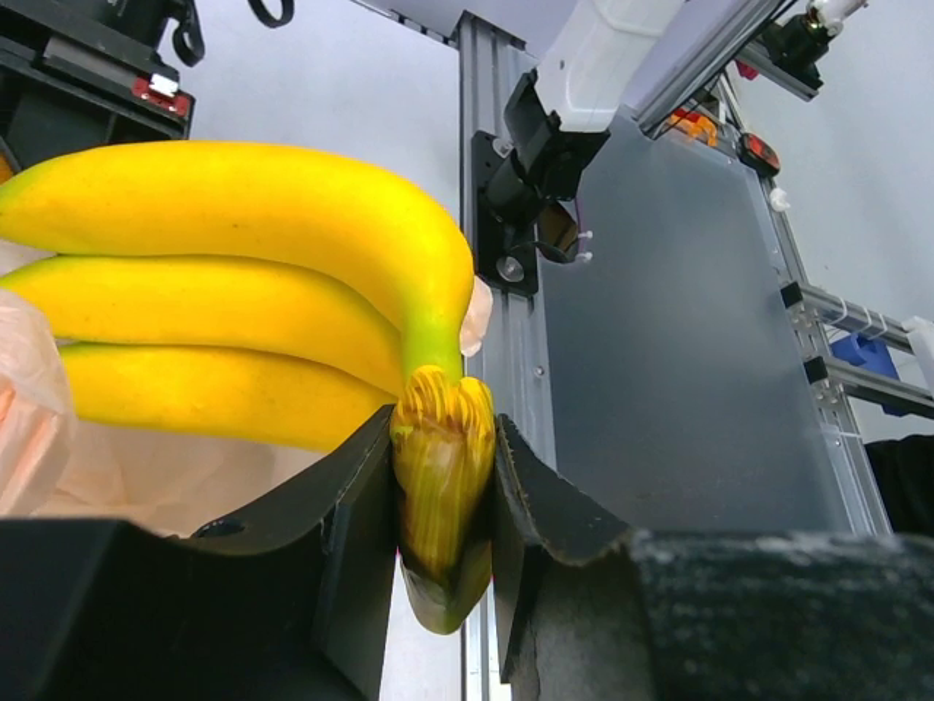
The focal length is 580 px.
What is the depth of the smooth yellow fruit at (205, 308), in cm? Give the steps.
True span ≈ 2.8 cm
Opposite edges: (199, 345), (214, 257)
Span in pixels = √((214 - 199)² + (345 - 257)²) = 89 px
Depth = focal length × true span / span in pixels = 580 × 2.8 / 89 = 18.2 cm
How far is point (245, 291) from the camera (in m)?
0.17
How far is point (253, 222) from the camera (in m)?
0.16
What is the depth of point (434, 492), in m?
0.12
